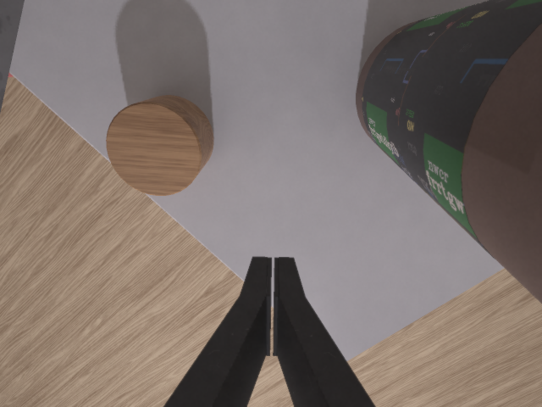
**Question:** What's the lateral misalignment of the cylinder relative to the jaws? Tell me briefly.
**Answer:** 4.9 cm to the left.

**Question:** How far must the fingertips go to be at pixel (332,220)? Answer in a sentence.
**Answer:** Pixel (332,220) is 9.5 cm away.

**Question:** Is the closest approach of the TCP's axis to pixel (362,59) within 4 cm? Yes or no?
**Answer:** no

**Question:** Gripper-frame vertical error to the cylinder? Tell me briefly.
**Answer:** 2.7 cm up relative to the gripper axis.

